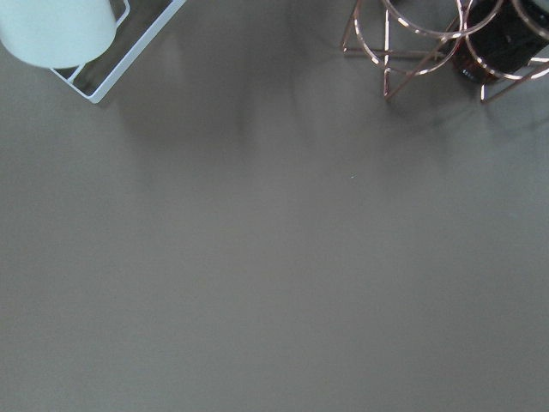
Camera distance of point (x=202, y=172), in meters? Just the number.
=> 0.358
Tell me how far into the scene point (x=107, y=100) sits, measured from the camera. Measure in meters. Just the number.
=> 0.360
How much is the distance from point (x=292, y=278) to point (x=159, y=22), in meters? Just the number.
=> 0.260
